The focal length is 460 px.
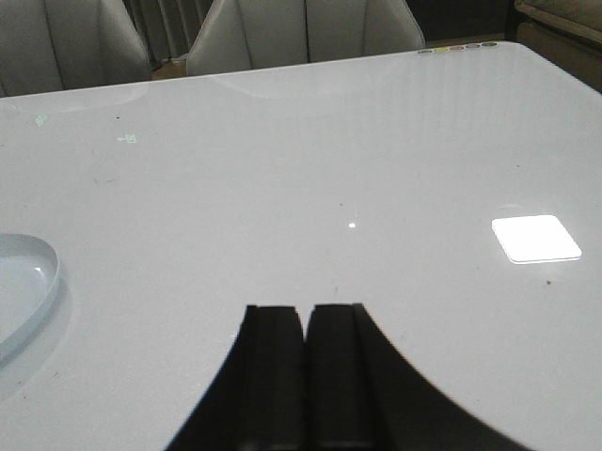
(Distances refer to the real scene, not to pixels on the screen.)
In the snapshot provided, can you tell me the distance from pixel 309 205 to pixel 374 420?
38.1cm

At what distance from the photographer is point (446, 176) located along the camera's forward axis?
470 mm

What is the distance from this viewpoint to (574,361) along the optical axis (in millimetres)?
279

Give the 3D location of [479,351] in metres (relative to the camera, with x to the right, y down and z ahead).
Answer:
(0.113, 0.086, 0.292)

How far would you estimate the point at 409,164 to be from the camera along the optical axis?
49.9 cm

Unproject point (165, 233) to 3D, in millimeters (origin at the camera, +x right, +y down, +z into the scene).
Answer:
(-126, 18, 439)

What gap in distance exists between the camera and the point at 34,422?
0.283 m

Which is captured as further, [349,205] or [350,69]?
[350,69]

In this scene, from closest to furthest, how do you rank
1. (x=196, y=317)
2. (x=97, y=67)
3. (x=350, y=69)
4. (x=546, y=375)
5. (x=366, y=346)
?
(x=366, y=346)
(x=546, y=375)
(x=196, y=317)
(x=350, y=69)
(x=97, y=67)

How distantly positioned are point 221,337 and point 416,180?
0.256 meters

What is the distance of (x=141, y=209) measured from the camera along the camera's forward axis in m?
0.482

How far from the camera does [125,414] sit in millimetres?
281

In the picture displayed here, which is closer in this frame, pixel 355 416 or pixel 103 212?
pixel 355 416

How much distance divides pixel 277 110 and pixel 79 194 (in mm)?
295

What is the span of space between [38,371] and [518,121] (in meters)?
0.545

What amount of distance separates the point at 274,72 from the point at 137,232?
18.97 inches

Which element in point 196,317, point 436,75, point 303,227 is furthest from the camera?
point 436,75

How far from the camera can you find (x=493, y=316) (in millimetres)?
314

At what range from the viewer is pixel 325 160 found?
0.528 metres

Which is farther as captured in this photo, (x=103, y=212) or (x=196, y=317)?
(x=103, y=212)

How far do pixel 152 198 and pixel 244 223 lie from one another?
0.397 feet

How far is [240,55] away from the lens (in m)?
0.970

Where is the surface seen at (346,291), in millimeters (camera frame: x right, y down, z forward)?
(37, 58, 348)
